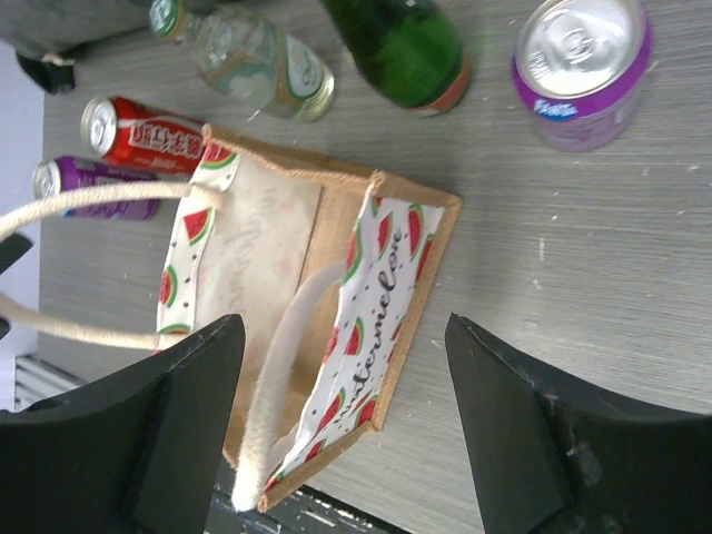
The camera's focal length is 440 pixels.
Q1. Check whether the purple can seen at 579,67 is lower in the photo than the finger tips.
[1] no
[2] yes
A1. 1

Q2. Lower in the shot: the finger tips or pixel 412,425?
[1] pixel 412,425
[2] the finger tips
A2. 1

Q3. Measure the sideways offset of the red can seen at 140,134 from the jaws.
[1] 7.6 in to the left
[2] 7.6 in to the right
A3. 1

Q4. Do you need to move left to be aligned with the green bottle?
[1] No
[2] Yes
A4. 1

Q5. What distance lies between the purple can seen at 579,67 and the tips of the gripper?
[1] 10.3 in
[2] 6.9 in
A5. 2

